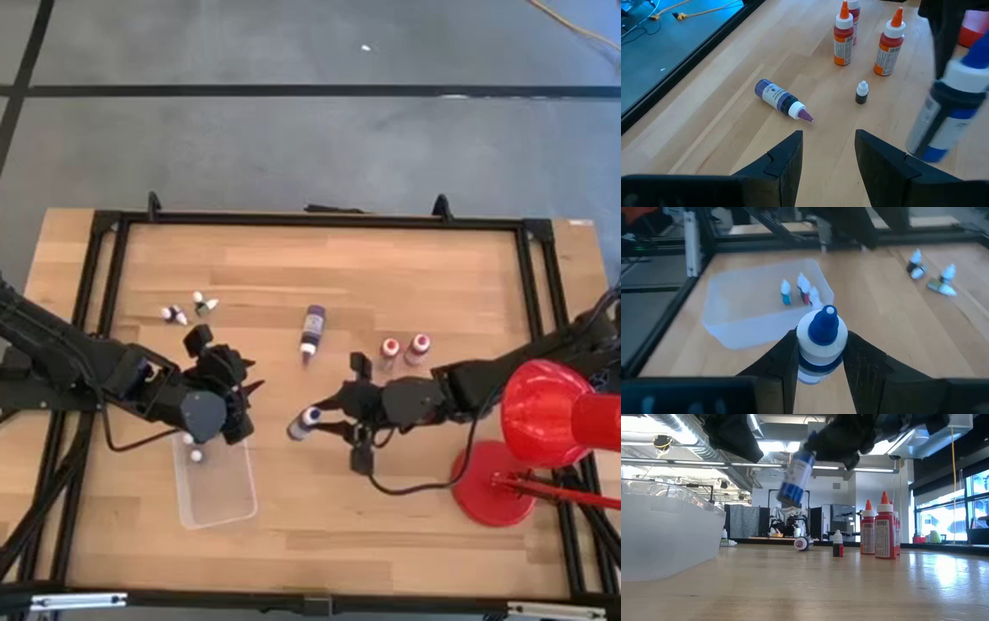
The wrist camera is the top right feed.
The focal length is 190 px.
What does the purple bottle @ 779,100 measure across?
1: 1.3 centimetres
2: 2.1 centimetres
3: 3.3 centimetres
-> 3
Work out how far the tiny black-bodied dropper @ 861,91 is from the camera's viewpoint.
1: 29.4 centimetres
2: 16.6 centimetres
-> 1
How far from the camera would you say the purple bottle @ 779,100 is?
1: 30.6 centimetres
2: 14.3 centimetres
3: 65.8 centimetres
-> 1
